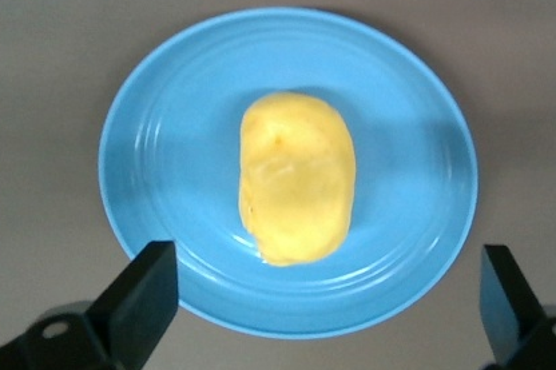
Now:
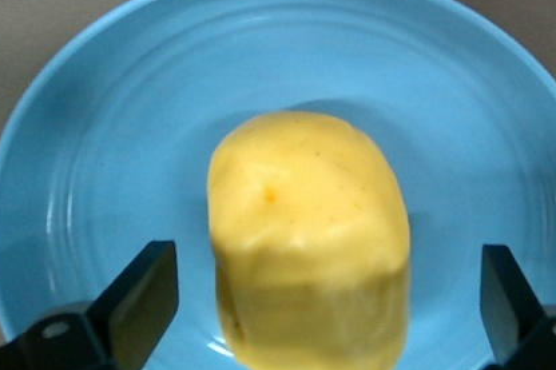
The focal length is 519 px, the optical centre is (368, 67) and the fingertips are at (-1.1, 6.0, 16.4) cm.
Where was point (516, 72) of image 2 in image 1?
[426, 82]
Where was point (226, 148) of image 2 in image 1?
[254, 111]
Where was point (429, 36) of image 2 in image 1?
[378, 55]
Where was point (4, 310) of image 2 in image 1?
[107, 188]
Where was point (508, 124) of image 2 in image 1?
[419, 106]
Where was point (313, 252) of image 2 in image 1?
[299, 173]
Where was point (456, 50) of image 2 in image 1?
[394, 64]
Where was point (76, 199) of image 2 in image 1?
[154, 129]
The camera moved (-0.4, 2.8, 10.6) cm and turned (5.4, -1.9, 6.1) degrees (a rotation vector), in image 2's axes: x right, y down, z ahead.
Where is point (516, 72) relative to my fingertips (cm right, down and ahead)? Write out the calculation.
In image 1: (426, 82)
Lens distortion: small
Corrected for the turn = (426, 82) rotated by (-5.4, 1.9, -6.1) degrees = (448, 124)
Shift in x = 448 - 516 = -68 px
Pixels from centre = 448 - 368 = 80 px
Depth = (focal length × move right - pixels from centre × move ahead) / shift = (519 × (-0.4) - 80 × 10.6) / (-68) = (-207.6 - 848) / (-68) = -1055.6 / (-68) = 15.5 cm
Right of the camera = (x - centre x) × depth / focal length = (516 - 368) × 15.5 / 519 = 4.4 cm
Down from the camera = (y - centre y) × depth / focal length = (72 - 67) × 15.5 / 519 = 0.1 cm
From the fingertips = (right, down, depth) - fingertips = (4.4, 0.1, 15.5) - (-1.1, 6.0, 16.4) = (5.5, -5.9, -0.9) cm
Would closing now pinch that exact spot? no
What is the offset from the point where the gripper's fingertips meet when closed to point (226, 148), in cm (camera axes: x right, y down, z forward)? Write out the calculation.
In image 1: (254, 111)
Lens distortion: small
Corrected for the turn = (254, 111) rotated by (-5.4, 1.9, -6.1) degrees = (278, 171)
Shift in x = 278 - 226 = 52 px
Pixels from centre = 278 - 368 = -90 px
Depth = (focal length × move right - pixels from centre × move ahead) / shift = (519 × (-0.4) - (-90) × 10.6) / 52 = (-207.6 - (-954)) / 52 = 746.4 / 52 = 14.4 cm
Right of the camera = (x - centre x) × depth / focal length = (226 - 368) × 14.4 / 519 = -3.9 cm
Down from the camera = (y - centre y) × depth / focal length = (148 - 67) × 14.4 / 519 = 2.2 cm
From the fingertips = (right, down, depth) - fingertips = (-3.9, 2.2, 14.4) - (-1.1, 6.0, 16.4) = (-2.8, -3.8, -2.0) cm
Would closing now pinch that exact spot? no
